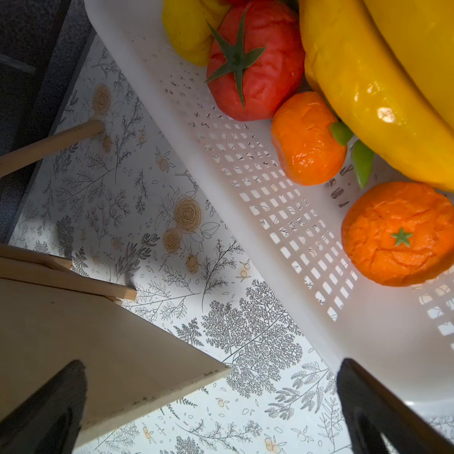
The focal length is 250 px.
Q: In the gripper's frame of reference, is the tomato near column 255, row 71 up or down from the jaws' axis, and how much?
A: Up: 3.9in.
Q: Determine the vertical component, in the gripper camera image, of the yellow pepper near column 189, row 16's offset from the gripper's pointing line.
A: Up: 5.3in.
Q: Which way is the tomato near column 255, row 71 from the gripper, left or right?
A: Right.
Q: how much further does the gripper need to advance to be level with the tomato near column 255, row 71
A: 5.3in.
